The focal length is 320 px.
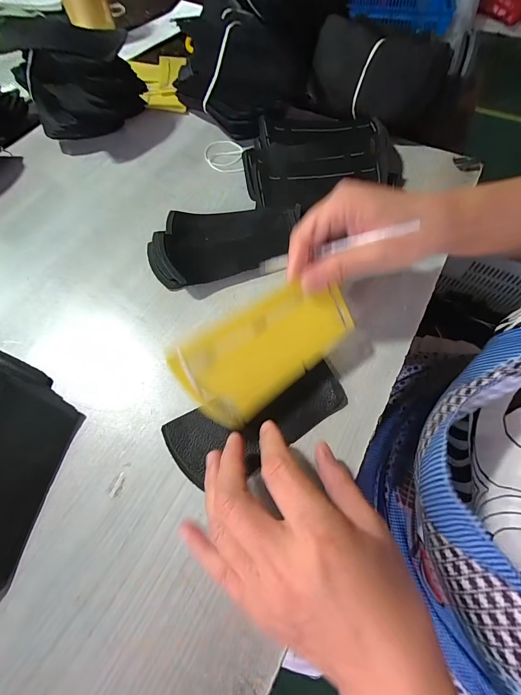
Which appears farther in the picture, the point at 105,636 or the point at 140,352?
the point at 140,352

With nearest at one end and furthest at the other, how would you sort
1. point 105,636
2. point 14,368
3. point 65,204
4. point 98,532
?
point 105,636, point 98,532, point 14,368, point 65,204

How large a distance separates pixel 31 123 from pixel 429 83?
1.746ft

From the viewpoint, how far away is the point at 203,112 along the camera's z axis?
44.2 centimetres

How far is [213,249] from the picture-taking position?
0.33 meters

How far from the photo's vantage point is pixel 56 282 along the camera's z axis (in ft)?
1.08

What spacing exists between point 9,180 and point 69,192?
82 millimetres

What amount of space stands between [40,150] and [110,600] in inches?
20.15

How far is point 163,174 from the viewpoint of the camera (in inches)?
15.86

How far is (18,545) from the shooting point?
21.7cm

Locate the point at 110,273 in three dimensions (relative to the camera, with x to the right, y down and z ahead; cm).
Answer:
(-15.8, -7.9, 33.6)

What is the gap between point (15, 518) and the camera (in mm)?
222

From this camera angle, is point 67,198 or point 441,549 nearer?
point 441,549

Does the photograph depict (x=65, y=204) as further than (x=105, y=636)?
Yes

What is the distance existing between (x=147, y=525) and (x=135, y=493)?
0.02 metres

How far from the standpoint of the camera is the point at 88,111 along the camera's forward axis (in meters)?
0.38

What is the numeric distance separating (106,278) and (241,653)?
33.1 cm

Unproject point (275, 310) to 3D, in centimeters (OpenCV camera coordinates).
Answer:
(1.1, -2.9, 24.9)

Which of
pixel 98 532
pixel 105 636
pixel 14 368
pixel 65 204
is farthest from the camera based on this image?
pixel 65 204

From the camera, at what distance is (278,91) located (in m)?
0.40

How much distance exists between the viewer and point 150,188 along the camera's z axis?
388 millimetres

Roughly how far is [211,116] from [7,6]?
617 millimetres

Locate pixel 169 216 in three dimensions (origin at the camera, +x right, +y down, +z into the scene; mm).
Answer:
(-101, -146, 354)
